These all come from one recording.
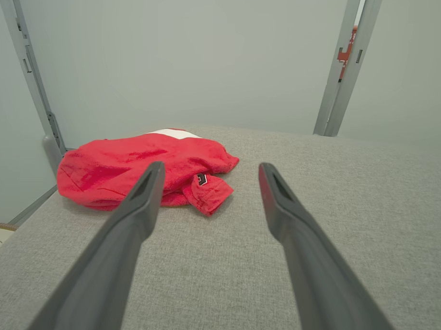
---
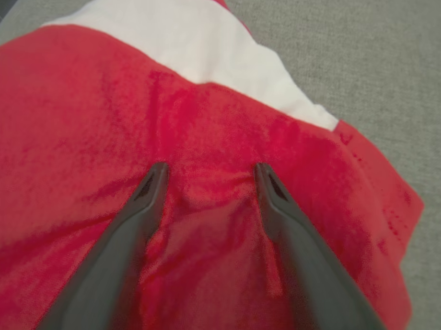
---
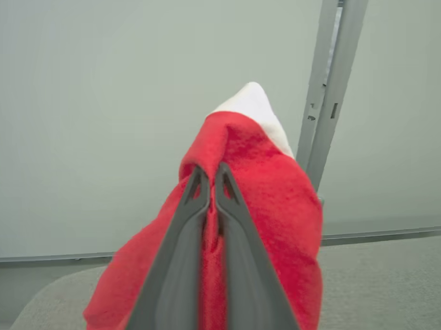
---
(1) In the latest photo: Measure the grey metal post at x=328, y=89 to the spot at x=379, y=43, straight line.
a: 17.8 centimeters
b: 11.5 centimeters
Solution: b: 11.5 centimeters
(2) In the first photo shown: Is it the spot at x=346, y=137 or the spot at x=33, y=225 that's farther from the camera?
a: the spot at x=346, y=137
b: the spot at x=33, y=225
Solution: a: the spot at x=346, y=137
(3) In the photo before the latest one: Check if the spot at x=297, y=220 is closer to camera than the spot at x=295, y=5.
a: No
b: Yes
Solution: b: Yes
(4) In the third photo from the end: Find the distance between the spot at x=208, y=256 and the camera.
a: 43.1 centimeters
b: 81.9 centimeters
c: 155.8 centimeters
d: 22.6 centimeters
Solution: d: 22.6 centimeters
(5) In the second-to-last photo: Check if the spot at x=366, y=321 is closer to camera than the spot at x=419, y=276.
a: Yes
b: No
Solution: a: Yes
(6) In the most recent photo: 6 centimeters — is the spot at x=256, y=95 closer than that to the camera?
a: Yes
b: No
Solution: b: No
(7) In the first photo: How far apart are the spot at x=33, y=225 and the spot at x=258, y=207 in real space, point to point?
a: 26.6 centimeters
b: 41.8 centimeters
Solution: a: 26.6 centimeters
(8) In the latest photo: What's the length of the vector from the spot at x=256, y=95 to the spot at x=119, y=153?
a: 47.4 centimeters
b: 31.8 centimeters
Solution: a: 47.4 centimeters
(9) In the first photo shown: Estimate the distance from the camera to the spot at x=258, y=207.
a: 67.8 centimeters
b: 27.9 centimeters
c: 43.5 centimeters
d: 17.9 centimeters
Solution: b: 27.9 centimeters
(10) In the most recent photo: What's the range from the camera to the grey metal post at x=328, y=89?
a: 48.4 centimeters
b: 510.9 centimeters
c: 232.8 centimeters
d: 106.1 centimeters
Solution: a: 48.4 centimeters
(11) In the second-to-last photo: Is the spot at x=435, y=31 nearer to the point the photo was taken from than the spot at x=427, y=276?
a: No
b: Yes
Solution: a: No
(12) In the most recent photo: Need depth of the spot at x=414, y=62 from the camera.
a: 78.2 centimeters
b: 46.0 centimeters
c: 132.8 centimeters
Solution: b: 46.0 centimeters
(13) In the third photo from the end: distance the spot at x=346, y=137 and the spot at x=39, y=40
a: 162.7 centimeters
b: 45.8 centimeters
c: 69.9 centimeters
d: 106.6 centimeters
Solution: d: 106.6 centimeters
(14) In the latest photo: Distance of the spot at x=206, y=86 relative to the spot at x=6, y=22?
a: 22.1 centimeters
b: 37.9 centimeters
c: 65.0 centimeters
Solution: b: 37.9 centimeters
